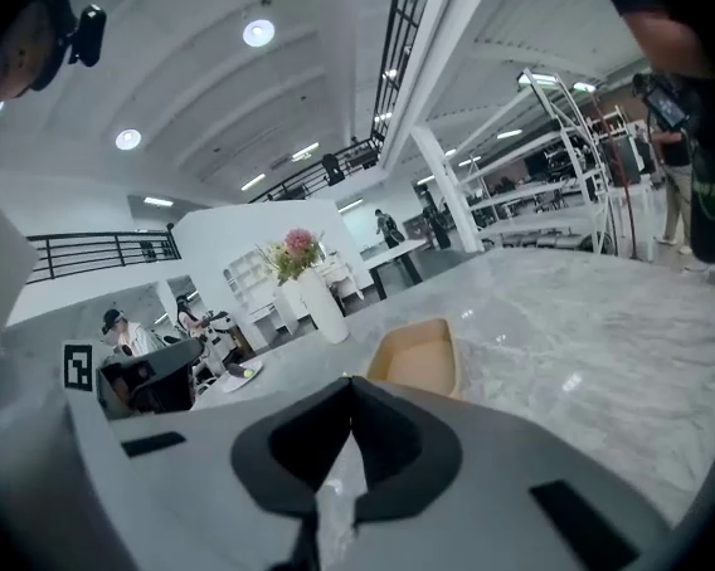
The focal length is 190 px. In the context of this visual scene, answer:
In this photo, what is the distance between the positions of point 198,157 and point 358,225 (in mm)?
5434

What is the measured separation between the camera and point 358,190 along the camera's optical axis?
4.693m

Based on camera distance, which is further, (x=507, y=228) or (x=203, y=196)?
(x=203, y=196)

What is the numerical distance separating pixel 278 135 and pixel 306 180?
2239mm

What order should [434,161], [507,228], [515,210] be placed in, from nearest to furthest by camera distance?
[507,228], [434,161], [515,210]

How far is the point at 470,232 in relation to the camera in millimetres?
2661

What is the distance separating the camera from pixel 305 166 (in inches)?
276.12

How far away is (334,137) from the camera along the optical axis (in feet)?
21.165

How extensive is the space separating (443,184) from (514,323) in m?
3.086

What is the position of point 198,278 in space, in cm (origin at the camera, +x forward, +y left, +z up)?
(349.6, 355.8, 15.3)

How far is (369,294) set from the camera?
3.589 meters

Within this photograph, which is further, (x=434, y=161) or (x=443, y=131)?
(x=443, y=131)

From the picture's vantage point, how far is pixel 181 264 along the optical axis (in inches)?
132.70

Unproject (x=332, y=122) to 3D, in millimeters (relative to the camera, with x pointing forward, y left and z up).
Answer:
(5582, 847, 5891)

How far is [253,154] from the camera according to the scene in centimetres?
527.7

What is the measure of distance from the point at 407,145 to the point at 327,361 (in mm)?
4007

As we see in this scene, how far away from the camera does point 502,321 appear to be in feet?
0.828
